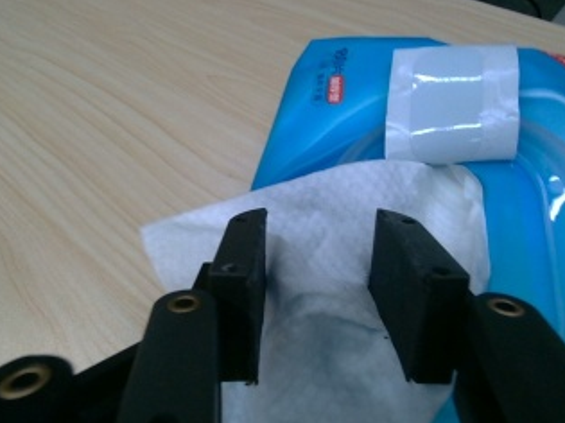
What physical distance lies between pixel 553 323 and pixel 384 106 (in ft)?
0.253

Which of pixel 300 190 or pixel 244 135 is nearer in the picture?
pixel 300 190

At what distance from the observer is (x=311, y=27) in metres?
0.281

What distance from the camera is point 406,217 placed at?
0.300 feet

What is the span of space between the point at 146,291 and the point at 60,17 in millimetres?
261

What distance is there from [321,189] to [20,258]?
16.4 cm

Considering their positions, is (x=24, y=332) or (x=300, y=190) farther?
(x=24, y=332)

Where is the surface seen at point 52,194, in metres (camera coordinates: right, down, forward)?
(-0.123, -0.009, 0.208)

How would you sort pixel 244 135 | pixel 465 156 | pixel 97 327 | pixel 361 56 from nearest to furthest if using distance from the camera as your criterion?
pixel 465 156 < pixel 361 56 < pixel 97 327 < pixel 244 135

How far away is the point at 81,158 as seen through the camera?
0.726ft

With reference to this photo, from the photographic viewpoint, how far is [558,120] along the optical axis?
11.5 cm

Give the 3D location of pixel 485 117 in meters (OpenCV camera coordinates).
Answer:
(0.059, -0.028, 0.114)

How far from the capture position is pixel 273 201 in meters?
0.107

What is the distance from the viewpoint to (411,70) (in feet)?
0.409

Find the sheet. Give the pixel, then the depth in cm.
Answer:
(323, 219), 10.2 cm

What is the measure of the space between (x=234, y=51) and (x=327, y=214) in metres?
0.206

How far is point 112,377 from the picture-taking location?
6.2cm

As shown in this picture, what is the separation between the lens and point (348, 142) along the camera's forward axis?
0.414ft
